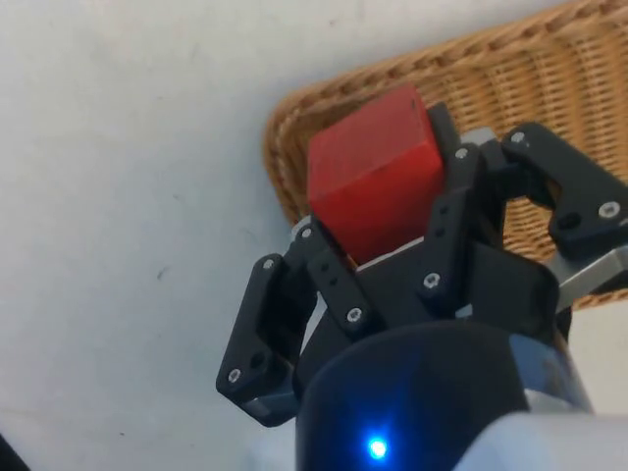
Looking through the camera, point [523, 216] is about 16 in away.
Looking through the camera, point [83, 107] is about 15 in away.
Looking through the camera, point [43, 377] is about 21 in away.
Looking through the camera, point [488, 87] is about 14 in away.
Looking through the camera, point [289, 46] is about 14 in away.
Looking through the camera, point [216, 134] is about 15 in away.
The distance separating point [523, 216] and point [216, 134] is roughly 8 in.
